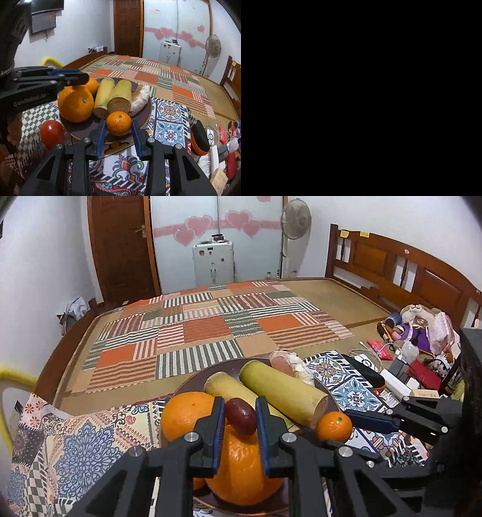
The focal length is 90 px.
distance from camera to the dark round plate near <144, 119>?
Around 0.151 meters.
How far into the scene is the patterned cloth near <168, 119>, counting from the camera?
Around 0.176 meters.
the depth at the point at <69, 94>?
Around 0.129 meters.
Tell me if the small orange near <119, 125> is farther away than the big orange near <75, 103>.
No.
